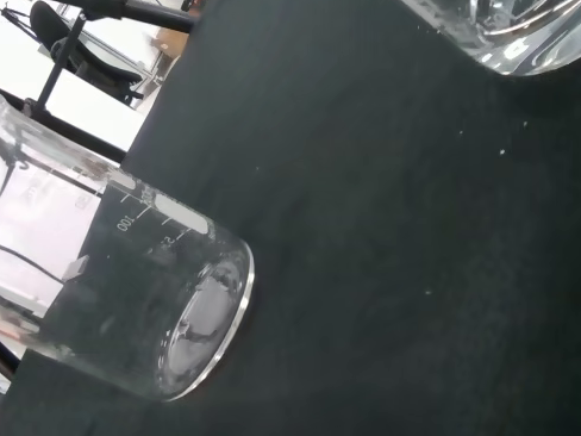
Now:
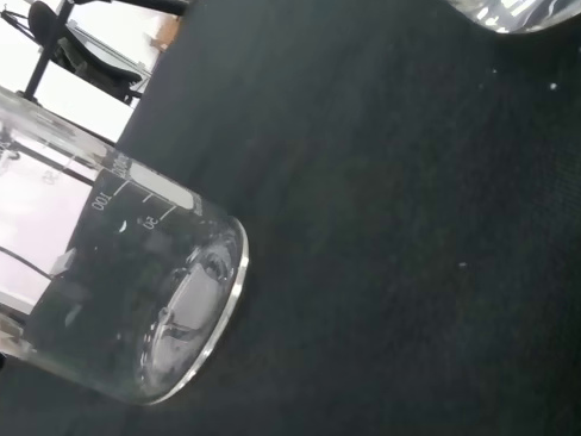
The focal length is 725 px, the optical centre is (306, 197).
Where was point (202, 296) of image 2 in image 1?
[214, 306]
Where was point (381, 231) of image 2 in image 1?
[368, 258]
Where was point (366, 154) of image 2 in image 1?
[357, 188]
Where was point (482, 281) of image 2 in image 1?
[445, 305]
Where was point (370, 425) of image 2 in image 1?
[355, 419]
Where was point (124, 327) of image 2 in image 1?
[141, 332]
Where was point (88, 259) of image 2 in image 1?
[117, 275]
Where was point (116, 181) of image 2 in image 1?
[139, 206]
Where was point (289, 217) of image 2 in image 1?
[290, 239]
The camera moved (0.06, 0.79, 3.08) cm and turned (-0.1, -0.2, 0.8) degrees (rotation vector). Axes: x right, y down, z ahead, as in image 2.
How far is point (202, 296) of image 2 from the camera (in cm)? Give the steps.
Match in image 1: (214, 306)
Lens distortion: small
Corrected for the turn = (214, 306) rotated by (0.1, 0.2, -0.8) degrees = (218, 306)
Parallax in x = 218 − 202 = 16 px
Pixels from centre = 218 − 306 = -88 px
Depth = (focal length × move right − pixels from centre × move ahead) / parallax = (725 × 0.06 − (-88) × 3.08) / 16 = (43.5 − (-271.04)) / 16 = 314.54 / 16 = 19.7 cm
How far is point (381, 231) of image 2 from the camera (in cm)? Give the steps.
Match in image 1: (368, 258)
Lens distortion: small
Corrected for the turn = (368, 258) rotated by (0.1, 0.2, -0.8) degrees = (371, 256)
Parallax in y = 256 − 231 = 25 px
Pixels from centre = 256 − 197 = 59 px
Depth = (focal length × move down − pixels from centre × move ahead) / parallax = (725 × 0.79 − 59 × 3.08) / 25 = (572.75 − 181.72) / 25 = 391.03 / 25 = 15.6 cm
